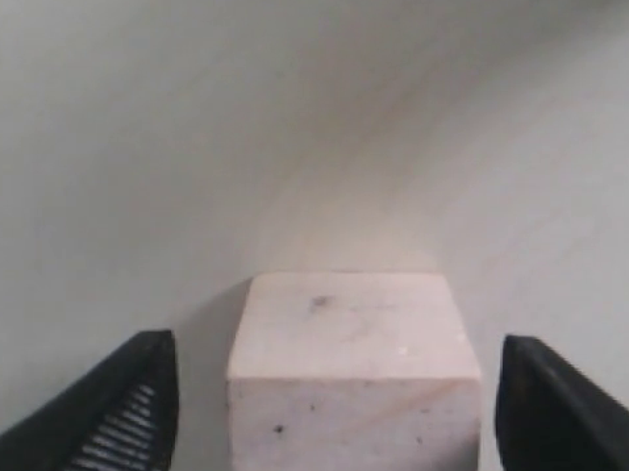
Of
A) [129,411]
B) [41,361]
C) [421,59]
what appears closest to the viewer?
[129,411]

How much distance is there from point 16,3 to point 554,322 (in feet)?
0.41

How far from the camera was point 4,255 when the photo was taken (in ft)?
0.45

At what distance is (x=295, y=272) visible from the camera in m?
0.14

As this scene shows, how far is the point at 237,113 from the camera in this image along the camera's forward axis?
5.00 inches

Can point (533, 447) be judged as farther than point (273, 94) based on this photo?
No

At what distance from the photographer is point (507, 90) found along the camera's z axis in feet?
0.41

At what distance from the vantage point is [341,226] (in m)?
0.13

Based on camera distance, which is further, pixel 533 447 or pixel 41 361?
pixel 41 361

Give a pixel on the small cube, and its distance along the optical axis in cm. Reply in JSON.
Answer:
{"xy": [354, 428], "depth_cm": 10.4}

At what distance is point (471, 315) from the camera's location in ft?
0.46

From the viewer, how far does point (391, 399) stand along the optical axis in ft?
0.34

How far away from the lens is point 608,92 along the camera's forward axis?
0.406 feet

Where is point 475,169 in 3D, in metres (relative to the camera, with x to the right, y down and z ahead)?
(0.033, -0.013, 0.129)

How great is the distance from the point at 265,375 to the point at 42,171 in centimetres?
6.6

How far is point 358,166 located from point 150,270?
0.05 metres

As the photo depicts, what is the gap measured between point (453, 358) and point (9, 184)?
93 millimetres

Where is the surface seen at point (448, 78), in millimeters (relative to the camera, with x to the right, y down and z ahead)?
(26, -30, 124)
